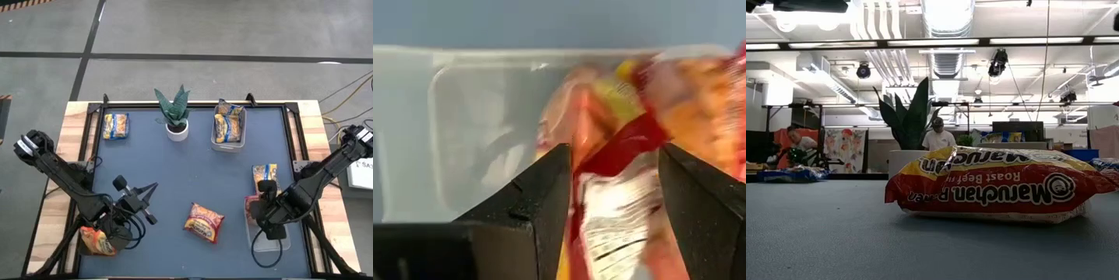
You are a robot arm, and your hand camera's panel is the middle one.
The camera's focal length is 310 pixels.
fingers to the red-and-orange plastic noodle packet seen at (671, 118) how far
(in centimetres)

Approx. 4.1 centimetres.

